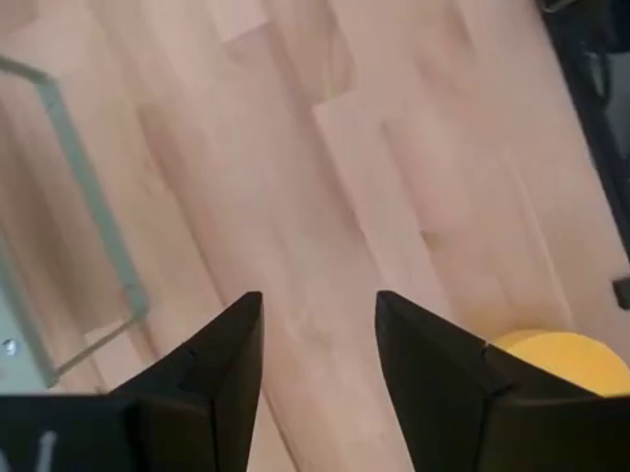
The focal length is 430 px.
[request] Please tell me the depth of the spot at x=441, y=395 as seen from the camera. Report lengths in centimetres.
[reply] 7.4
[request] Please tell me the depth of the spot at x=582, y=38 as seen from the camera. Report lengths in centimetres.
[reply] 33.9
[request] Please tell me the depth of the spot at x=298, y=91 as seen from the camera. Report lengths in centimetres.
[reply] 35.9
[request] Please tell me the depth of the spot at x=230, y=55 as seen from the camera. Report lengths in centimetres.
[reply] 35.5
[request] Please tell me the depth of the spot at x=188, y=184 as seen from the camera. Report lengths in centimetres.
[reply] 36.6
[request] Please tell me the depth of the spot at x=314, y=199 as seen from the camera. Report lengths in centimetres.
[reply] 36.9
